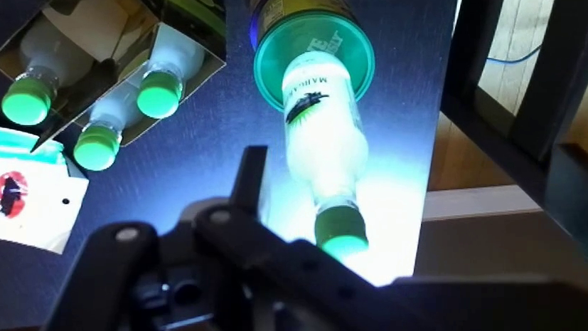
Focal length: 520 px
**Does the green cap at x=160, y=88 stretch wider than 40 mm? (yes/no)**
no

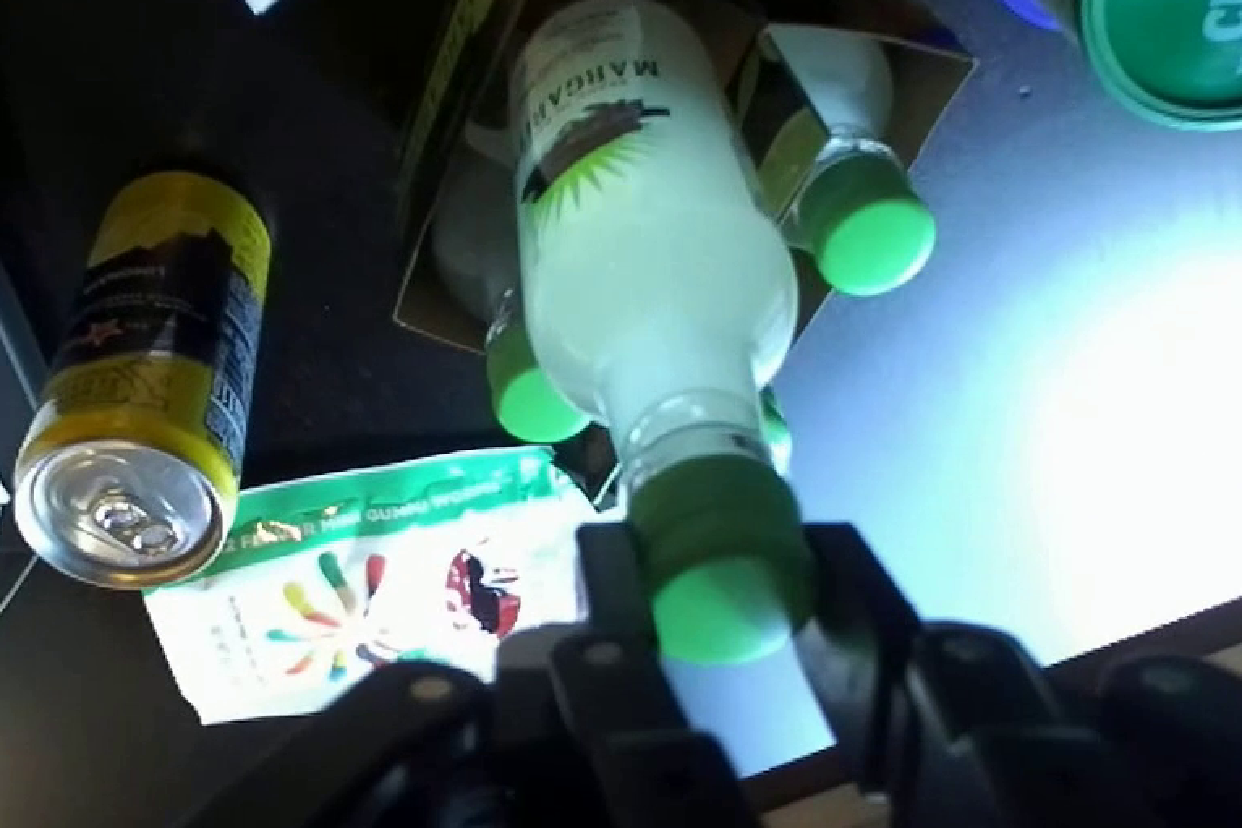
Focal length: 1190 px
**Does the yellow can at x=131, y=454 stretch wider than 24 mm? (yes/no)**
yes

